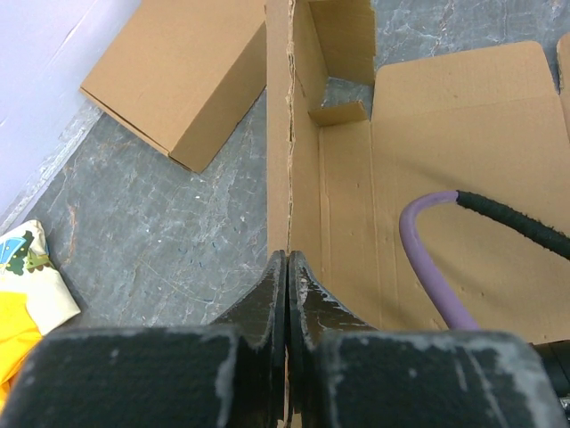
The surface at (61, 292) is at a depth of 0.433 m.
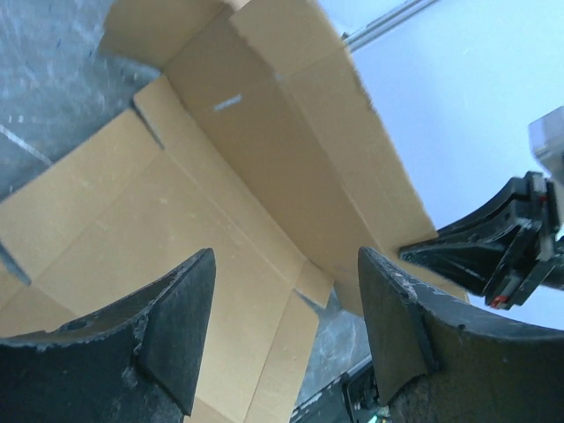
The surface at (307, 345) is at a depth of 0.476 m.
